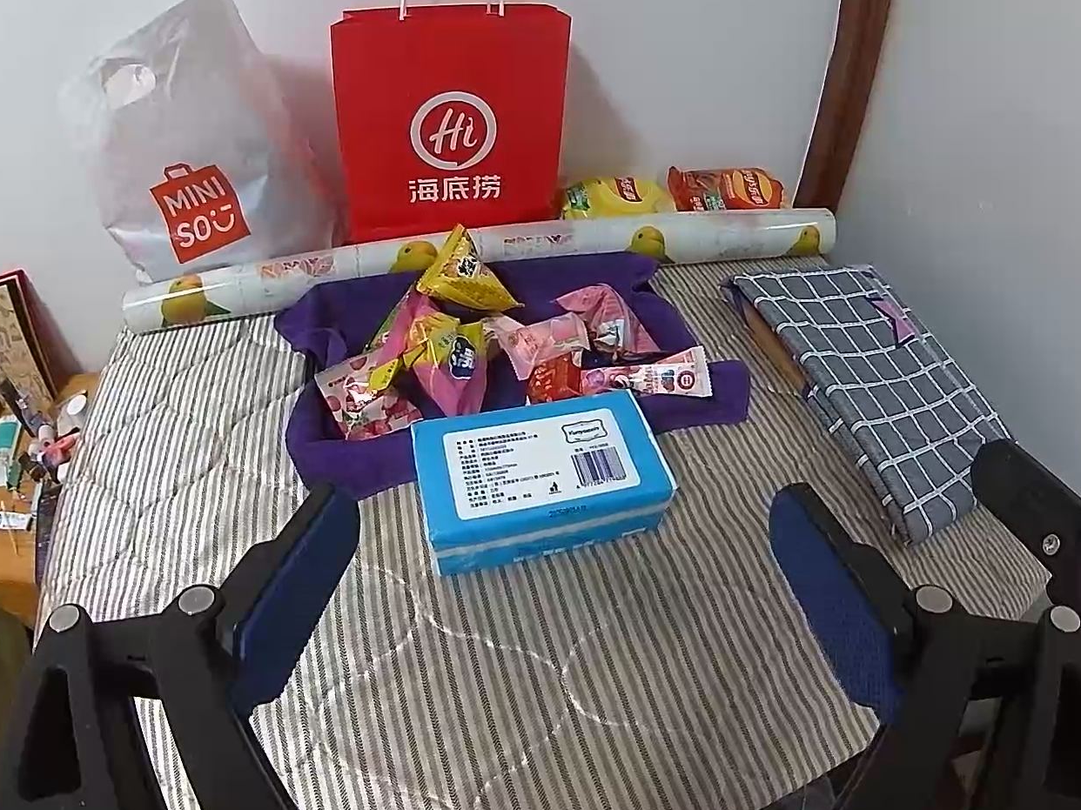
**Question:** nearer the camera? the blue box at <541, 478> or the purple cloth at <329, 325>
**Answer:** The blue box.

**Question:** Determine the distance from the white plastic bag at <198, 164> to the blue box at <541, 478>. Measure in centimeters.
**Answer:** Approximately 41.2 centimeters.

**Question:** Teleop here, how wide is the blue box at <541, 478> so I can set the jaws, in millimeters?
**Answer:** Approximately 99 millimeters.

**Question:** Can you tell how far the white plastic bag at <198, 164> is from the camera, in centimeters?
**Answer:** Approximately 39.0 centimeters.

